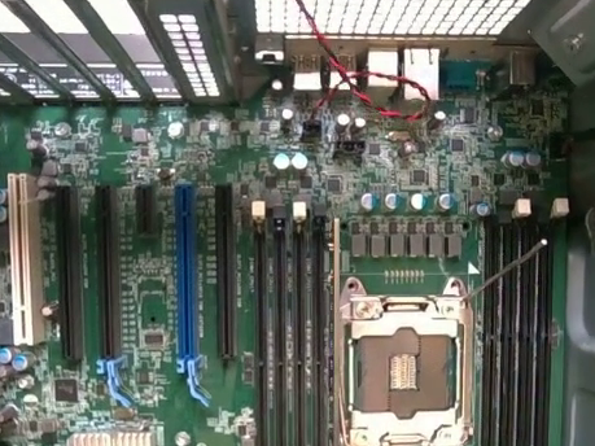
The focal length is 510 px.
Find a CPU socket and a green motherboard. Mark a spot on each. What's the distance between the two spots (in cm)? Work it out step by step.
CPU socket: at (408, 352), depth ≈ 28.1 cm
Green motherboard: at (389, 206), depth ≈ 26.9 cm
Gap in the image plane ≈ 7.9 cm
Depth gap = 28.1 - 26.9 = 1.2 cm
Total distance = √(gap in the image plane² + depth gap²) = √(7.9² + 1.2²) = 8.0 cm
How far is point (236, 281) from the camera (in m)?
0.274
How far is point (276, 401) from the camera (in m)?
0.278
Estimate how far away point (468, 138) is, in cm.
27.6
